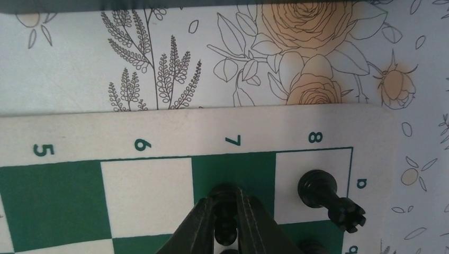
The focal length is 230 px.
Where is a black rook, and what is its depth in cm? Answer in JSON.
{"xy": [322, 192], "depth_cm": 9.3}
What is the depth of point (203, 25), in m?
0.088
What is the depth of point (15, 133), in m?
0.086
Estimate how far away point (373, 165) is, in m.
0.109
